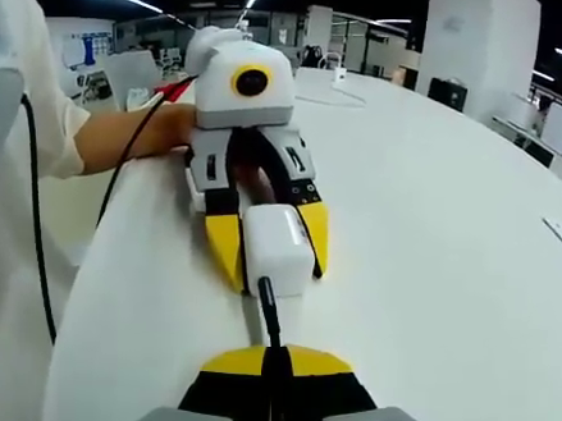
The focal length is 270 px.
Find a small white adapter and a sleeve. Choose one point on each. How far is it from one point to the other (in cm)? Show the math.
Small white adapter: pixel (279, 255), depth ~ 14.8 cm
Sleeve: pixel (60, 118), depth ~ 24.3 cm
Offset across the image ~ 31.9 cm
Depth offset = 24.3 - 14.8 = 9.5 cm
Straight-line distance = sqrt(offset across the image**2 + depth offset**2) = sqrt(31.9**2 + 9.5**2) = 33.3 cm
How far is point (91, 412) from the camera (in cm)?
8.7
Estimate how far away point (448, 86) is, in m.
2.039
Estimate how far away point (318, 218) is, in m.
0.181
